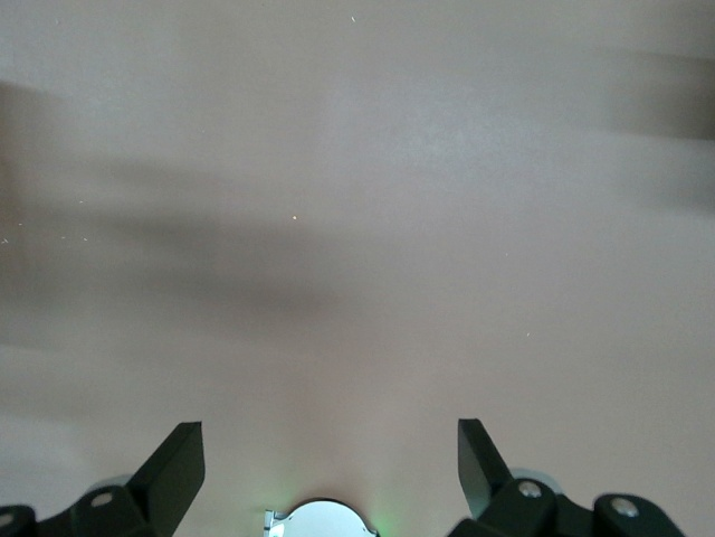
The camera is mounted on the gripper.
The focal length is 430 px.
The point at <106, 444> is at a depth of 71.7 cm.
Seen from the camera, the point at <513, 398> lies at a depth of 67.7 cm.
Relative to the camera, the point at <158, 201> sits at a depth of 62.4 cm.
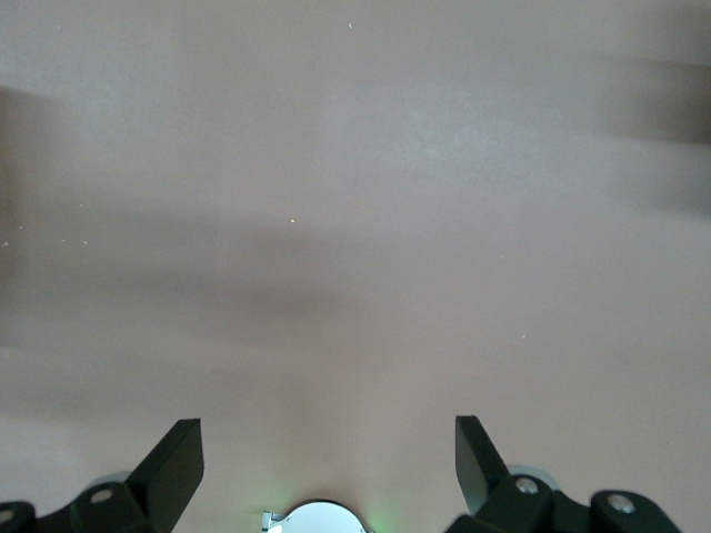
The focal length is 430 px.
The point at <462, 378> is at a depth of 67.1 cm.
Seen from the camera, the point at <158, 202> lies at a depth of 62.6 cm.
Relative to the camera, the point at <29, 412> sits at a depth of 70.7 cm.
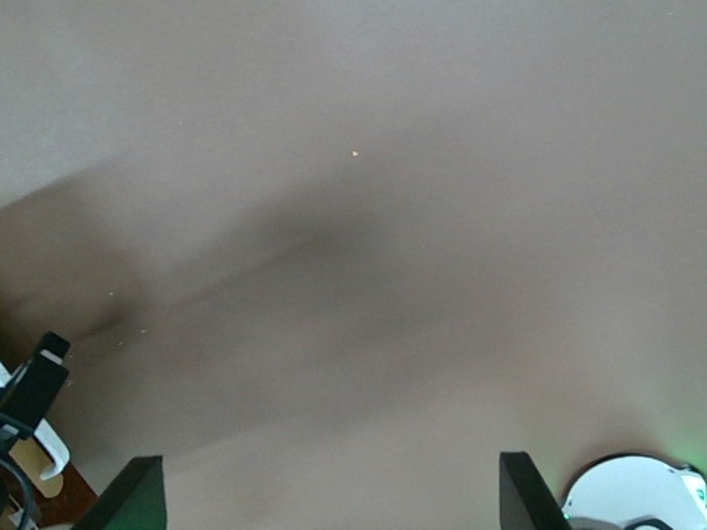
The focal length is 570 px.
The point at <556, 138> is at a depth of 53.9 cm.
Seen from the camera, the point at <291, 438> lies at a depth of 69.8 cm.
Relative to the camera, the point at <285, 128> sits at a depth of 55.3 cm.
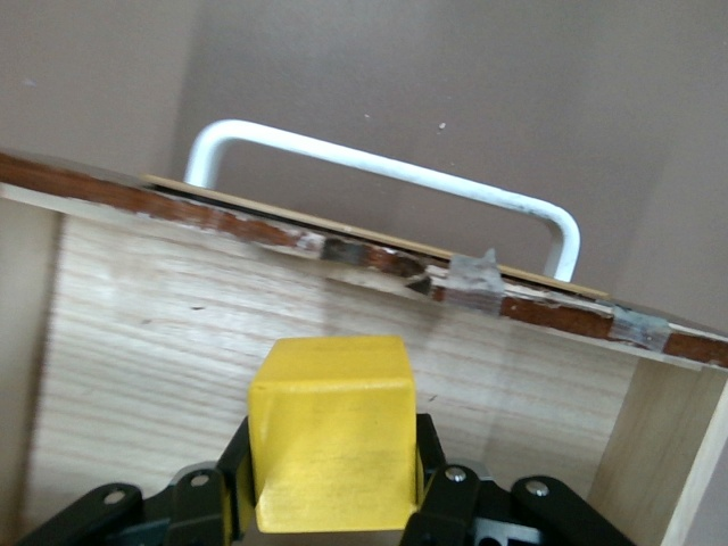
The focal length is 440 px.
The point at <92, 263> is at a depth of 21.0 cm.
Seen from the camera, the point at <199, 519> lies at a depth of 9.3 cm.
Relative to the camera, the point at <385, 477> sits at a depth of 13.0 cm.
